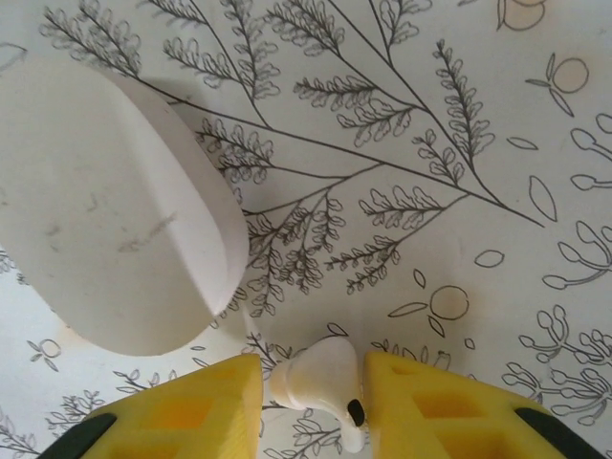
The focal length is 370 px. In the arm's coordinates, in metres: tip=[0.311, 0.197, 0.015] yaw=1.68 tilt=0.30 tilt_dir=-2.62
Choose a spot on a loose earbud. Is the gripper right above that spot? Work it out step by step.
Loose earbud: at (320, 376)
Spot straight below the gripper: (313, 371)
Gap right in the image ≈ 0.002 m
Gap up in the image ≈ 0.004 m
Image right, in the arm's axes = (cos(yaw), sin(yaw)) = (cos(1.68), sin(1.68)) = (-0.109, 0.994)
Image up, in the arm's axes = (-sin(yaw), cos(yaw)) = (-0.994, -0.109)
Move = gap right × image right + gap up × image up = 0.002 × (-0.109, 0.994) + 0.004 × (-0.994, -0.109) = (-0.004, 0.002) m
New position = tip + move = (0.311, 0.197) + (-0.004, 0.002) = (0.307, 0.199) m
Distance to move = √((-0.004)² + 0.002²) = 0.004 m
Lined up (within 0.02 m)? 0.004 < 0.02, so yes
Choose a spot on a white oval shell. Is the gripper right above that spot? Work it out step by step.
White oval shell: at (114, 211)
Spot straight below the gripper: (313, 371)
Gap right in the image ≈ -0.031 m
Gap up in the image ≈ 0.044 m
Image right, in the arm's axes = (cos(yaw), sin(yaw)) = (cos(1.68), sin(1.68)) = (-0.109, 0.994)
Image up, in the arm's axes = (-sin(yaw), cos(yaw)) = (-0.994, -0.109)
Move = gap right × image right + gap up × image up = -0.031 × (-0.109, 0.994) + 0.044 × (-0.994, -0.109) = (-0.040, -0.036) m
New position = tip + move = (0.311, 0.197) + (-0.040, -0.036) = (0.271, 0.161) m
Distance to move = √((-0.040)² + (-0.036)²) = 0.054 m
Lined up (within 0.02 m)? 0.054 ≥ 0.02, so no
